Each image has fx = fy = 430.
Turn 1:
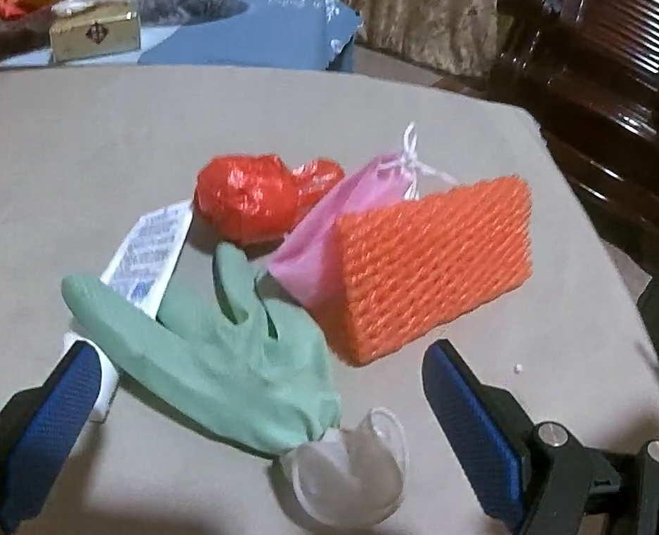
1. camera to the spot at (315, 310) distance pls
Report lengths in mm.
207 mm
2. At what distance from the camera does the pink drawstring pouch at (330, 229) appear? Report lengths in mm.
194 mm
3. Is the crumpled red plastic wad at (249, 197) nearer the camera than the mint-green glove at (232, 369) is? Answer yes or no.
no
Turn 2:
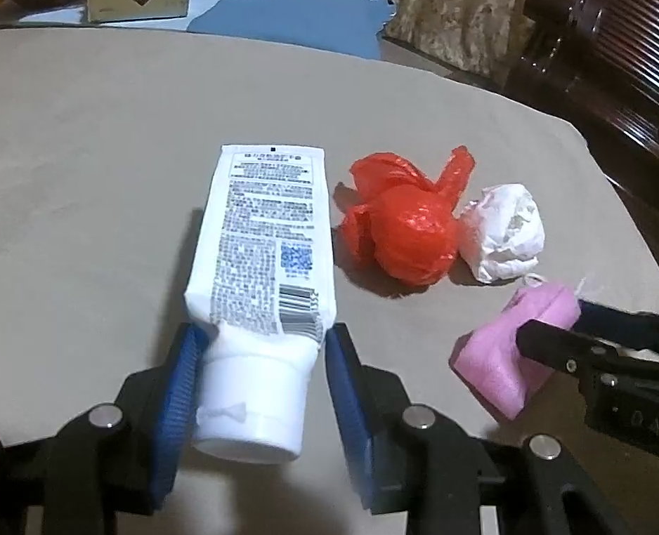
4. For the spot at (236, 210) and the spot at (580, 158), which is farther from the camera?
the spot at (580, 158)
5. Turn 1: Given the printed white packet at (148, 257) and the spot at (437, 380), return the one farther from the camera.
the printed white packet at (148, 257)
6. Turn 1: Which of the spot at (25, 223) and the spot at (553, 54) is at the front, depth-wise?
the spot at (25, 223)
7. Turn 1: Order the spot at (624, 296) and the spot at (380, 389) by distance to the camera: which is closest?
the spot at (380, 389)
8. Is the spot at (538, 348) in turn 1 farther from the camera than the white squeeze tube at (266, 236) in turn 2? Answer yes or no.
yes
